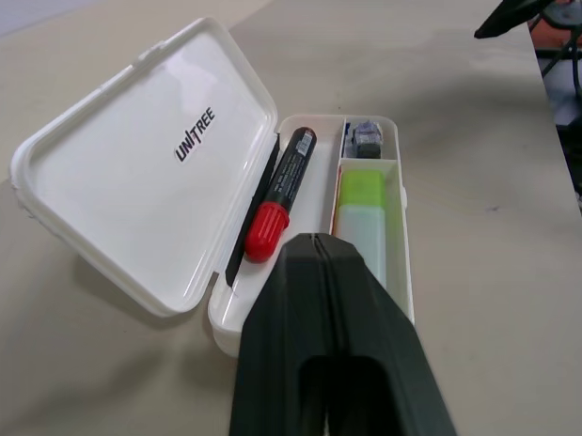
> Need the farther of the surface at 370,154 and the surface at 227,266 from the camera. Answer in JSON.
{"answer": "surface at 370,154"}
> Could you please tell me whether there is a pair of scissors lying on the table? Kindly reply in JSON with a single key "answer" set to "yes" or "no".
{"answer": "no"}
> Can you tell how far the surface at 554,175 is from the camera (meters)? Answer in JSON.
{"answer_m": 0.245}
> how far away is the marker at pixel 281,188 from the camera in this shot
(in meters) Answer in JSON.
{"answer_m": 0.220}
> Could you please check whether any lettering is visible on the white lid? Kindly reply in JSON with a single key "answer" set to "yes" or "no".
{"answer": "yes"}
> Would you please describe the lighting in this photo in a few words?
Fairly bright, with soft shadows
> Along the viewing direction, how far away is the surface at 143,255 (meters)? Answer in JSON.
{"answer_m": 0.148}
